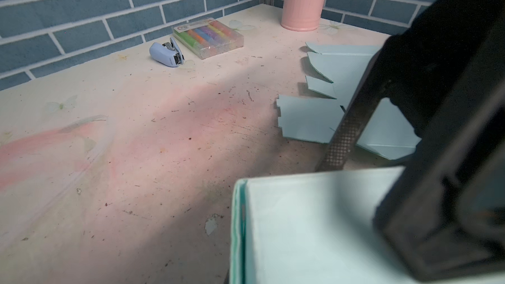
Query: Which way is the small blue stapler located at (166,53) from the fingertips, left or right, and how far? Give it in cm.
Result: 13.2 centimetres left.
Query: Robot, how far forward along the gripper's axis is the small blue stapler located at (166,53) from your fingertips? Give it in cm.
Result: 31.2 centimetres.
